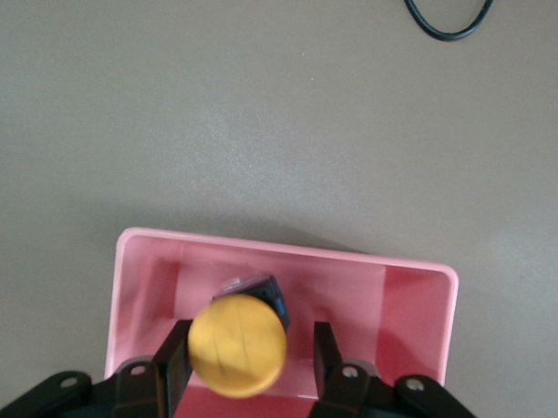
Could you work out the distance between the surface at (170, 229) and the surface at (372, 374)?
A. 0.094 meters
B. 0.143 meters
B
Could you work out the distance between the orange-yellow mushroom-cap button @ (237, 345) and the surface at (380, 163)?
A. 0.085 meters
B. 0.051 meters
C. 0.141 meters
C
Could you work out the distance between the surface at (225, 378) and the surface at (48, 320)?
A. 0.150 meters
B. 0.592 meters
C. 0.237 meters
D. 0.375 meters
A
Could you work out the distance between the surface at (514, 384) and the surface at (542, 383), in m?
0.018 meters.
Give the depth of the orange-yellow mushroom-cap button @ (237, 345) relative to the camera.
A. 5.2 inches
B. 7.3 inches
A
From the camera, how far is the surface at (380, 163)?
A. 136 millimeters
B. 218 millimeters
B
